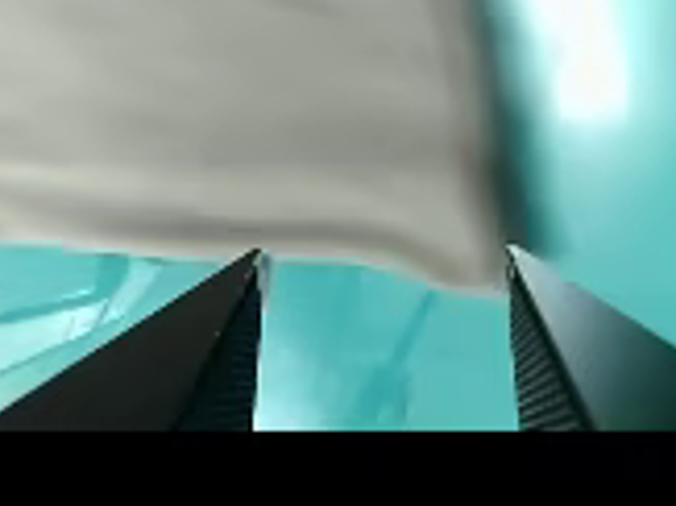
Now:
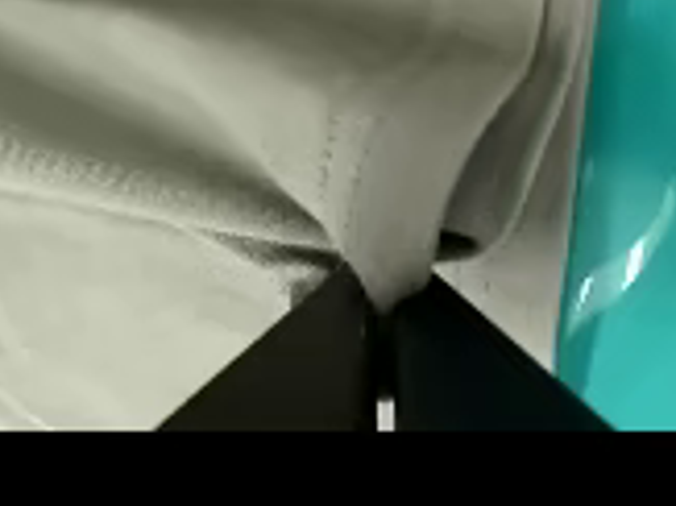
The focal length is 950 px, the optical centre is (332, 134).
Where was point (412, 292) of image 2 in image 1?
on the gripper
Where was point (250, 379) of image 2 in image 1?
on the gripper
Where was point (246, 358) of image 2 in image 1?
on the gripper
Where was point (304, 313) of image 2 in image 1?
on the gripper
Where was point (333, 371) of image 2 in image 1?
on the gripper
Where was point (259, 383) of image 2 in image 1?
on the gripper
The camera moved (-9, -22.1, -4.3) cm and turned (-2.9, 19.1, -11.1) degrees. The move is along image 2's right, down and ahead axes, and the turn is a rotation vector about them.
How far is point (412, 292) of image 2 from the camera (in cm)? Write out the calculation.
In image 1: it moves with the camera, so can't triangulate
Estimated depth ≈ 14.4 cm
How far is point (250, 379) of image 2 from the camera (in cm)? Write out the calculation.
In image 1: it moves with the camera, so can't triangulate
Estimated depth ≈ 11.5 cm
